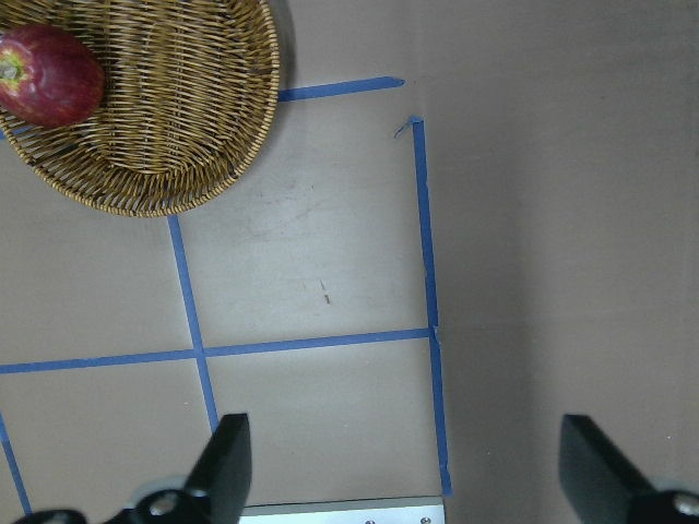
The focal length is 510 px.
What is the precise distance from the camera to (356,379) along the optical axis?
51.3cm

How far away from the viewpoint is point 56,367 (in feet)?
1.71

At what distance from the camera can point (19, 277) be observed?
50.0cm

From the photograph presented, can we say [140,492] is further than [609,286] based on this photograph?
Yes

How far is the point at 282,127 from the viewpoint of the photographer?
0.46 m

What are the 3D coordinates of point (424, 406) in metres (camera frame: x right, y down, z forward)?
(0.071, 0.149, 0.517)

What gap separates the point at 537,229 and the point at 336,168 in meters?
0.19

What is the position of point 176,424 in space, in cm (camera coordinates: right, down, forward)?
(-18.8, 17.3, 53.4)

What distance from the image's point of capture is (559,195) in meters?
0.46

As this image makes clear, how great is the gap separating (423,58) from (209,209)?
0.776 ft

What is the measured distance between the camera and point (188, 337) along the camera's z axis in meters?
0.51

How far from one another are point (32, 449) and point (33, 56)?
1.355ft

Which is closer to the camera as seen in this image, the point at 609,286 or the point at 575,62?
the point at 575,62

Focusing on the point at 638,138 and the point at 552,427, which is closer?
the point at 638,138

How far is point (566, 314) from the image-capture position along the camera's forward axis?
48.6 cm

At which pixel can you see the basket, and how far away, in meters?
[187, 119], 0.450 meters

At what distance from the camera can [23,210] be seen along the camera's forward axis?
48.2 centimetres

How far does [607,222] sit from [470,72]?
0.19 metres
